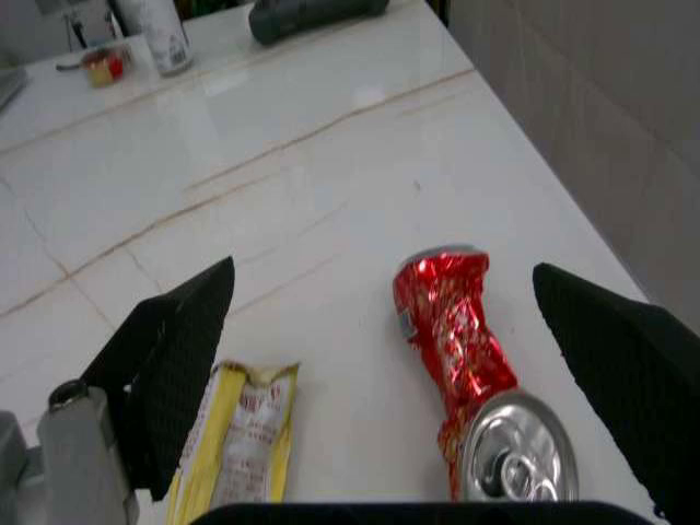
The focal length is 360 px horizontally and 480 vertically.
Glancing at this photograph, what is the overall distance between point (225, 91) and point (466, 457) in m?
0.479

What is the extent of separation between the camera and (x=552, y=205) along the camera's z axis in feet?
0.917

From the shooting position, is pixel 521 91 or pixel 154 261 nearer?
pixel 154 261

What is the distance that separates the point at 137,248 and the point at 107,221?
2.52 inches

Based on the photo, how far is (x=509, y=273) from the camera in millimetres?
249

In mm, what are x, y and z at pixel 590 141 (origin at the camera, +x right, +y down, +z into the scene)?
(692, -264, 988)

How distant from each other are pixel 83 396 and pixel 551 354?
0.745 feet

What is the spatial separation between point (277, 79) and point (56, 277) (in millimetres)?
316

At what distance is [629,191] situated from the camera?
0.883m

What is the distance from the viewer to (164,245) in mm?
328

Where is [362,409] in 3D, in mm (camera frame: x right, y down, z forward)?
(10, 64, 211)

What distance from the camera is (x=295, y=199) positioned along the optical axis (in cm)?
33.6

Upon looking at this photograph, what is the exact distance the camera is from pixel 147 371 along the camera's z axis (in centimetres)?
7.2

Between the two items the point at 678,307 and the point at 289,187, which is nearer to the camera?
the point at 289,187

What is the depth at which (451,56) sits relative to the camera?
1.481ft

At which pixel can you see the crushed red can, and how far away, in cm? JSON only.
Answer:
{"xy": [461, 340], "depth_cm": 19.0}

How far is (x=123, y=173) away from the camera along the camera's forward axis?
415mm

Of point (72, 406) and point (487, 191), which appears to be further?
point (487, 191)

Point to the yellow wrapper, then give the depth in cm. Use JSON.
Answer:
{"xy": [241, 427], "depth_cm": 19.4}
